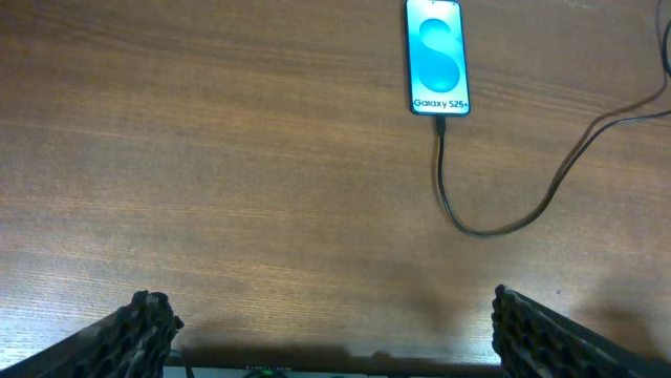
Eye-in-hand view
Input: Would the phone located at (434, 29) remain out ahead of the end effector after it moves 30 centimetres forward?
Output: yes
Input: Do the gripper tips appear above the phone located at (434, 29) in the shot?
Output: no
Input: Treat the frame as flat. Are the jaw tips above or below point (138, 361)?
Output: above
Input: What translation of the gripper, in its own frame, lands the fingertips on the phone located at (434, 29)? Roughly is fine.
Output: 13 centimetres to the right, 7 centimetres up and 41 centimetres forward
